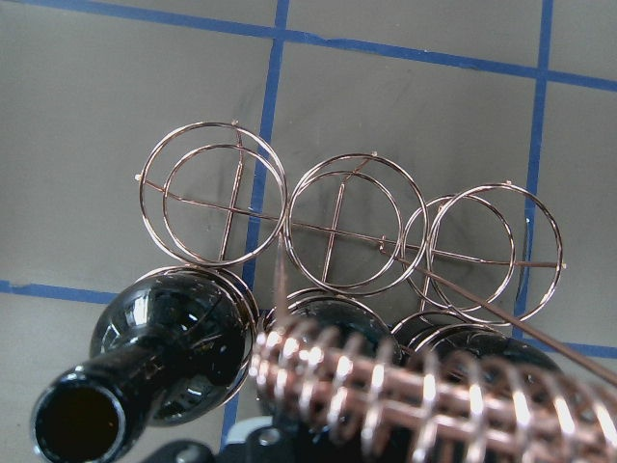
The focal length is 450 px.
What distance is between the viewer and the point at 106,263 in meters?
0.365

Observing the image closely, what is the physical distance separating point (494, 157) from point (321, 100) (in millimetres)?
159

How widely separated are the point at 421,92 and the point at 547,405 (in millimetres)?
338

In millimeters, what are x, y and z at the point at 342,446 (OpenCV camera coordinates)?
(6, 48, 99)

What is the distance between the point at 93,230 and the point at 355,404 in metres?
0.334

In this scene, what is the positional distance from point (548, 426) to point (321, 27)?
1.209 feet

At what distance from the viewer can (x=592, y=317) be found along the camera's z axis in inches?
15.41

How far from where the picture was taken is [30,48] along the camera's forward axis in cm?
36.5

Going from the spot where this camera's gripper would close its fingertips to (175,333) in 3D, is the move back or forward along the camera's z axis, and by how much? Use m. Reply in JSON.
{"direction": "forward", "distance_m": 0.033}

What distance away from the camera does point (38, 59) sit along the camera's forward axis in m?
0.366

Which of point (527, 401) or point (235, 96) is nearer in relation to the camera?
point (527, 401)

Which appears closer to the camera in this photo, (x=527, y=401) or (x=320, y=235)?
(x=527, y=401)

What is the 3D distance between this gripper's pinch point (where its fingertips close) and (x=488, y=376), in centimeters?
5.0

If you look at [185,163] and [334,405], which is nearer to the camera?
[334,405]

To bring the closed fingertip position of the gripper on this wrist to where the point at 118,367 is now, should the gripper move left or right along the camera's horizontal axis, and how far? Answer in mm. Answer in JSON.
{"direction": "left", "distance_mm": 68}

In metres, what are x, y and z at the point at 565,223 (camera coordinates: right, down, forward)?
(0.222, -0.005, 0.392)

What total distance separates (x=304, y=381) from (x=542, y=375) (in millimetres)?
66

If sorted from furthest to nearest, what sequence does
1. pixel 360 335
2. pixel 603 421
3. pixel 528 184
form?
pixel 528 184 → pixel 360 335 → pixel 603 421

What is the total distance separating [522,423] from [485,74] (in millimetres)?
369

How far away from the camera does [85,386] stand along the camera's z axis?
0.119 metres

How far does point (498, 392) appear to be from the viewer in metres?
0.108

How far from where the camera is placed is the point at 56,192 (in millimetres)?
364

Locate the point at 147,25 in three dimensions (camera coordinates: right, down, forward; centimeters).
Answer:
(-13.9, -17.1, 37.3)

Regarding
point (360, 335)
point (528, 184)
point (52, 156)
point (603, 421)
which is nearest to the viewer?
point (603, 421)

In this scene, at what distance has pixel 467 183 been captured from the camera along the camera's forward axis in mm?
387

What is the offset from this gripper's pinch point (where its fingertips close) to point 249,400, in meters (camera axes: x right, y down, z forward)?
(-0.064, 0.082, 0.209)

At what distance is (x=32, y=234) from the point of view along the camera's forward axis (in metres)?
0.361
